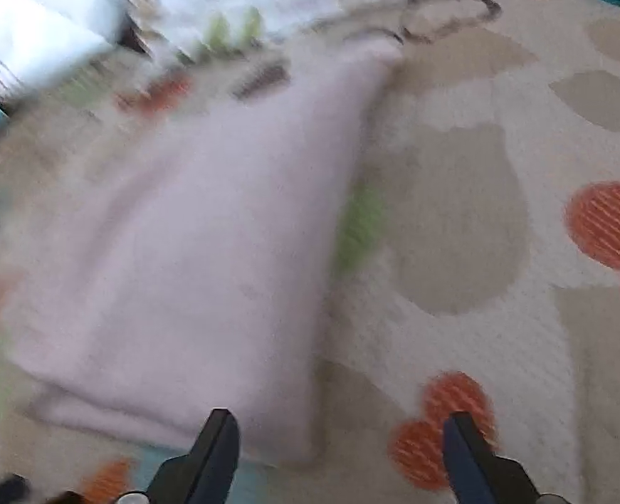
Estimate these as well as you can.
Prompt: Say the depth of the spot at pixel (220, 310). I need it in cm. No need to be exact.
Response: About 16 cm from the camera.

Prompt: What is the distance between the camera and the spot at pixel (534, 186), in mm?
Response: It's 192 mm away.

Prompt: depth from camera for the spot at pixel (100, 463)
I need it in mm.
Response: 188 mm, roughly.

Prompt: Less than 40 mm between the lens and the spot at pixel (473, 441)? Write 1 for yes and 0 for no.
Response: 0

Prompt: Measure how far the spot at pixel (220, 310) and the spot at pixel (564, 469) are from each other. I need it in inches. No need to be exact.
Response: About 5 in.

